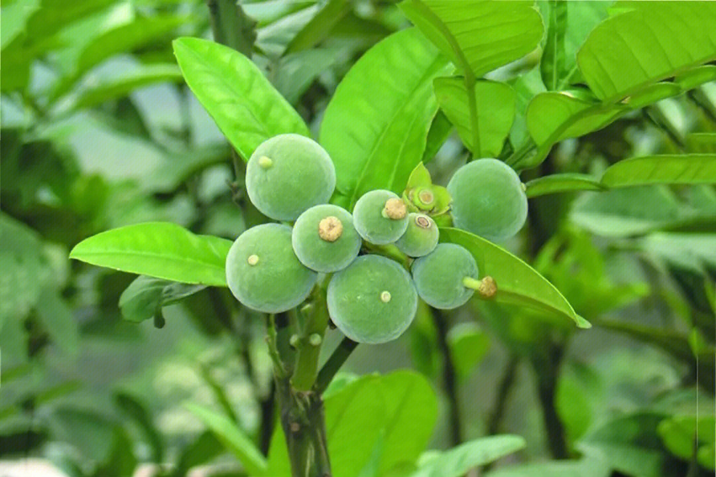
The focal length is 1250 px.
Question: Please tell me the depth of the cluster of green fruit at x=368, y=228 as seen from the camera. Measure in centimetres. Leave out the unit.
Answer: 43.2

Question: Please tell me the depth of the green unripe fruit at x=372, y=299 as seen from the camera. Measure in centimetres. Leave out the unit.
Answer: 43.6

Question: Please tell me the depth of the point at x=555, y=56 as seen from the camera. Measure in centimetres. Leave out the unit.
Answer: 52.5

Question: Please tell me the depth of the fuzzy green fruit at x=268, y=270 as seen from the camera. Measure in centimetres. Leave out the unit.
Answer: 43.8

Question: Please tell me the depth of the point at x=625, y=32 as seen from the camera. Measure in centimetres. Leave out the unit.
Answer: 46.4

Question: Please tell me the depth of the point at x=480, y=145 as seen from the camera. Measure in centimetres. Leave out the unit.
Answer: 50.6

